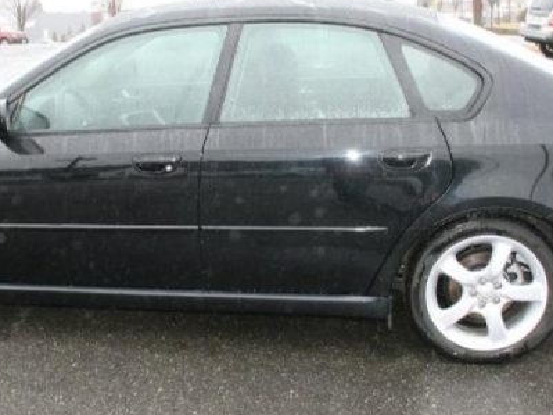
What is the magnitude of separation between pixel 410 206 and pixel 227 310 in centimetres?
89

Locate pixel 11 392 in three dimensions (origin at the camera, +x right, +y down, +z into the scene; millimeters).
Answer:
(-1070, 746, 3432)

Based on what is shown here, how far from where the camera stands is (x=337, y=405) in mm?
3375

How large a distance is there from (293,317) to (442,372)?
0.77 m

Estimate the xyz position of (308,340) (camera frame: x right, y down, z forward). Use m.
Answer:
(0.14, 0.61, 3.99)

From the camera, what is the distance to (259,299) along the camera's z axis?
3.68 m

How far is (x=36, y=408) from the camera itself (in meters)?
3.30

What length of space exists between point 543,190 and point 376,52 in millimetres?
885

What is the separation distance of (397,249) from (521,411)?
2.56ft

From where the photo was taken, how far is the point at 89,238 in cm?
367

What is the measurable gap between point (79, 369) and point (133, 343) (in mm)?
344

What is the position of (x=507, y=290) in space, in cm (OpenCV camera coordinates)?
(96, 34, 368)

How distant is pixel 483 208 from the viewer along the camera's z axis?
355 cm

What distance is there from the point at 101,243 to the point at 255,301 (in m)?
0.70

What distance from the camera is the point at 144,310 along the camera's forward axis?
150 inches

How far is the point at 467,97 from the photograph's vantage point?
3643 mm

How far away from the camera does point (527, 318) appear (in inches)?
146

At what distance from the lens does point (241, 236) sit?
11.9 ft
